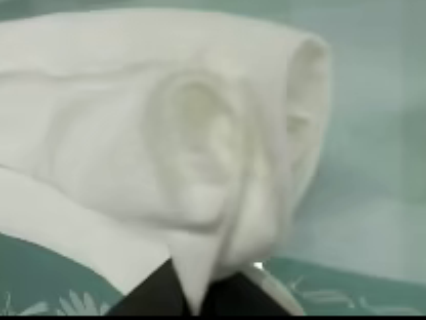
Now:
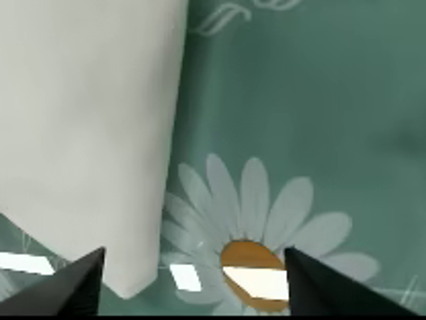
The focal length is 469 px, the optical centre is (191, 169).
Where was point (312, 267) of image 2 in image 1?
on the gripper
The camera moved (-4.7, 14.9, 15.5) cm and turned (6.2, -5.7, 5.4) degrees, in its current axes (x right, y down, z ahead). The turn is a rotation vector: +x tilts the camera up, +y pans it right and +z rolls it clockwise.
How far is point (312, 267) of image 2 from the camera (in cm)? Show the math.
In image 1: it moves with the camera, so can't triangulate
Depth by eye ≈ 17.1 cm
